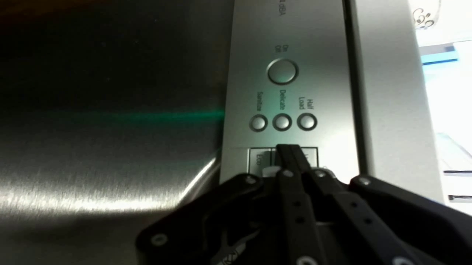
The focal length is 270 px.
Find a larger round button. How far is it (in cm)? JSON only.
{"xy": [282, 69], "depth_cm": 20.4}
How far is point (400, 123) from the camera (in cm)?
18.1
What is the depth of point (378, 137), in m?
0.182
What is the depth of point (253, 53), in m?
0.215
